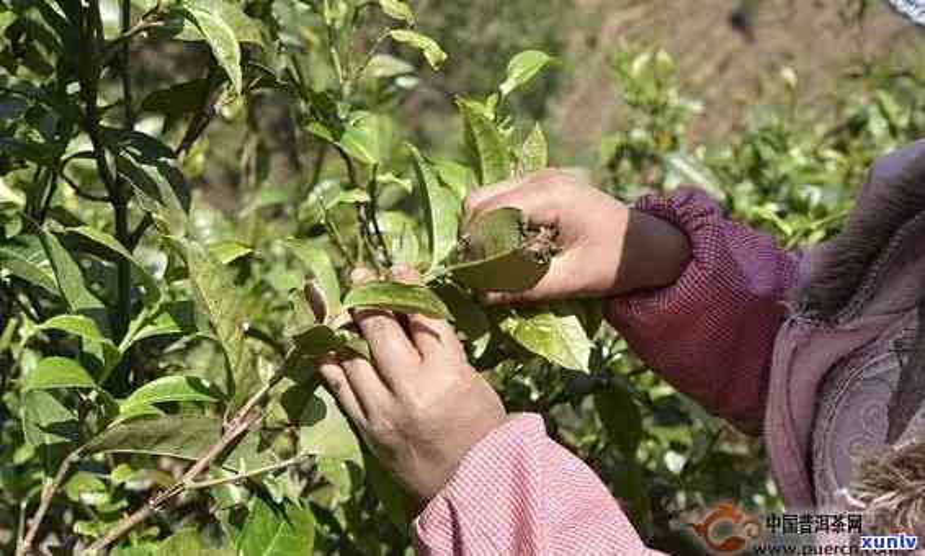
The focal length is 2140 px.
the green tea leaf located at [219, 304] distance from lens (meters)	1.39
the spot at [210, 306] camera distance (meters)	1.39
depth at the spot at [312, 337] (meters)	1.38
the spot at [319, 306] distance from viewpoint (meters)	1.42
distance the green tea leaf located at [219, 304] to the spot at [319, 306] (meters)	0.07
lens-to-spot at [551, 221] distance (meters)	1.54
